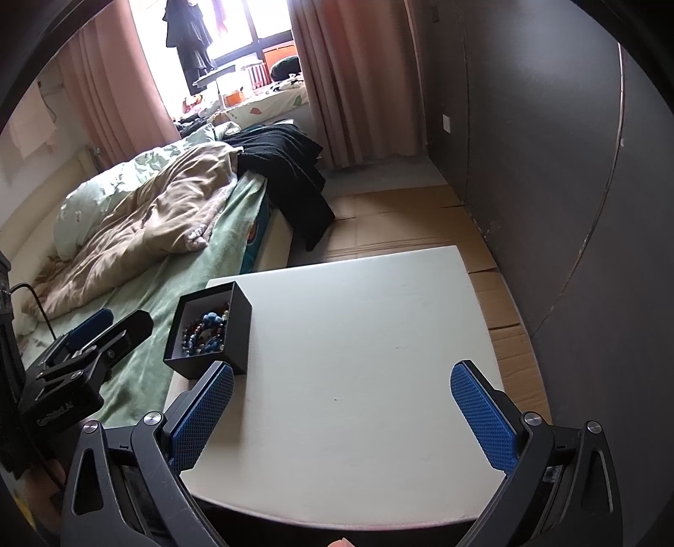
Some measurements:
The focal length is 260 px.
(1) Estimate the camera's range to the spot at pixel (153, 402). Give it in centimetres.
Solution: 29.5 cm.
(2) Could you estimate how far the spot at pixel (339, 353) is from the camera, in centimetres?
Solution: 30.5 cm.
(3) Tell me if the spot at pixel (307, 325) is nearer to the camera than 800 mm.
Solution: Yep.
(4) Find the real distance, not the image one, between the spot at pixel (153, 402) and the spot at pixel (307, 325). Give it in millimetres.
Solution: 278 mm.
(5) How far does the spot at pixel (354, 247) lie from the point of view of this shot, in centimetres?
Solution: 110.3 cm.
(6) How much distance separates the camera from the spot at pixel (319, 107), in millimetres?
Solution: 1261 mm.
